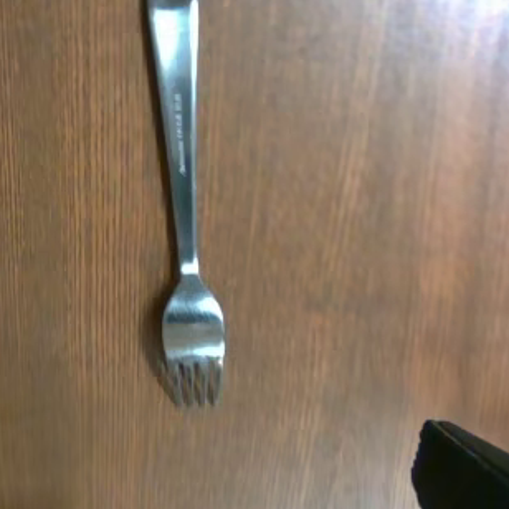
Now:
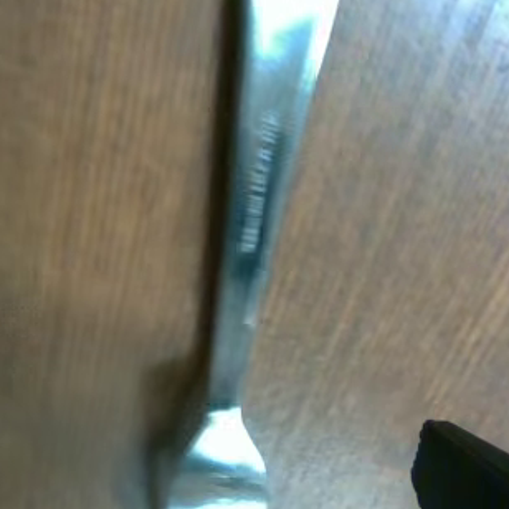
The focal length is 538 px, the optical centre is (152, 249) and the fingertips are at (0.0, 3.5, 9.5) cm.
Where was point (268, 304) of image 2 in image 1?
[205, 206]
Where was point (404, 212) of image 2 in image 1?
[272, 140]
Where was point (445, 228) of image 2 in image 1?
[299, 146]
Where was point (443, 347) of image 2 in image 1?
[323, 223]
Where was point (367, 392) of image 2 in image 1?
[283, 259]
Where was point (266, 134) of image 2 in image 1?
[178, 106]
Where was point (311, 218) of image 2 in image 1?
[218, 151]
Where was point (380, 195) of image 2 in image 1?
[254, 133]
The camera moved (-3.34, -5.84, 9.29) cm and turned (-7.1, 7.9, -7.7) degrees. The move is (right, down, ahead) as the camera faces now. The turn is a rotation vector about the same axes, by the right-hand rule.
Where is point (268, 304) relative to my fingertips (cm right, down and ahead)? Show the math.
Match in image 1: (205, 206)
Lens distortion: small
With the camera's turn undone = (205, 206) rotated by (7.1, -7.9, 7.7) degrees = (141, 141)
Shift in y = 141 - 304 = -163 px
Pixels from centre = 141 - 249 = -108 px
Depth = (focal length * move down - pixels from centre * move ahead) / shift = (538 * (-5.84) - (-108) * 9.29) / (-163) = (-3141.92 - (-1003.32)) / (-163) = -2138.6 / (-163) = 13.1 cm
Right of the camera = (x - centre x) * depth / focal length = (268 - 152) * 13.1 / 538 = 2.8 cm
Down from the camera = (y - centre y) * depth / focal length = (304 - 249) * 13.1 / 538 = 1.3 cm
Offset = (right, down, depth) - fingertips = (2.8, 1.3, 13.1) - (0.0, 3.5, 9.5) = (2.8, -2.2, 3.6) cm
Between the fingers? no
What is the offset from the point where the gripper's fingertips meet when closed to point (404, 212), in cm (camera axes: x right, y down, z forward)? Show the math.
Match in image 1: (272, 140)
Lens distortion: small
With the camera's turn undone = (272, 140) rotated by (7.1, -7.9, 7.7) degrees = (217, 84)
Shift in x = 217 - 404 = -187 px
Pixels from centre = 217 - 152 = 65 px
Depth = (focal length * move right - pixels from centre * move ahead) / shift = (538 * (-3.34) - 65 * 9.29) / (-187) = (-1796.92 - 603.85) / (-187) = -2400.77 / (-187) = 12.8 cm
Right of the camera = (x - centre x) * depth / focal length = (404 - 152) * 12.8 / 538 = 6.0 cm
Down from the camera = (y - centre y) * depth / focal length = (212 - 249) * 12.8 / 538 = -0.9 cm
Offset = (right, down, depth) - fingertips = (6.0, -0.9, 12.8) - (0.0, 3.5, 9.5) = (6.0, -4.4, 3.3) cm
Between the fingers? no
